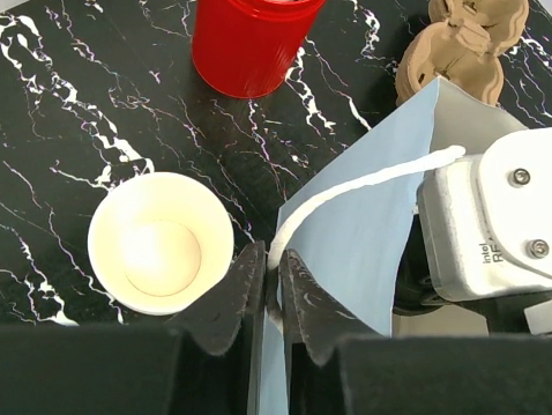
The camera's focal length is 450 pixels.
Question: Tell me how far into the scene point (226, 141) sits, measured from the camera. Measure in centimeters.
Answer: about 45.6 centimeters

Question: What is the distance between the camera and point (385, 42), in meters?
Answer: about 0.532 meters

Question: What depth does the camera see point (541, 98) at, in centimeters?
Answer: about 57.3 centimeters

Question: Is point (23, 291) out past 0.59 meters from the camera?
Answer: no

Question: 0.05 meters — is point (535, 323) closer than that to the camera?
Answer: no

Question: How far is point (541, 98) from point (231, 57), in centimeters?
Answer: about 41.9 centimeters

